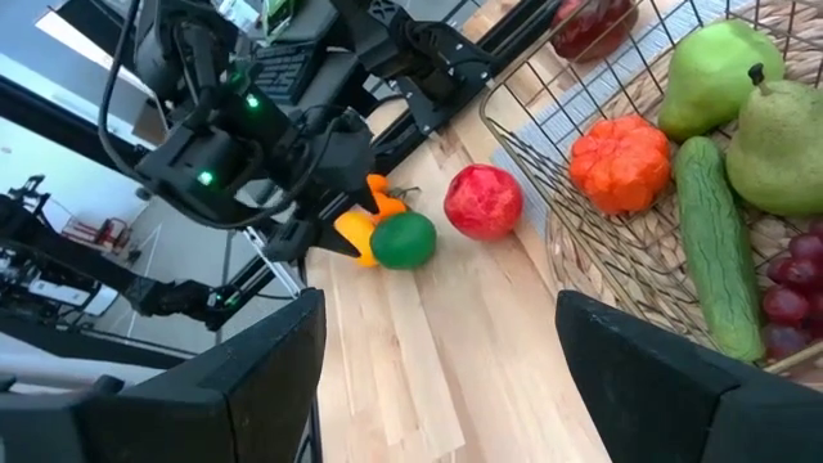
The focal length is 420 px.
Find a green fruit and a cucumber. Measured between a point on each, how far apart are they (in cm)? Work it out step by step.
Green fruit: pixel (404, 237), depth ≈ 49.0 cm
Cucumber: pixel (713, 226), depth ≈ 28.0 cm
Difference in the image plane ≈ 21.2 cm
Depth difference = 49.0 − 28.0 = 21.0 cm
Straight-line distance = √(difference in the image plane² + depth difference²) = √(21.2² + 21.0²) = 29.8 cm
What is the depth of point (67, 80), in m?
4.713
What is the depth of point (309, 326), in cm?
8.9
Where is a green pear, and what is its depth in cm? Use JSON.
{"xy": [724, 46], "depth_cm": 29.7}
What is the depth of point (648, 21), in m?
0.452
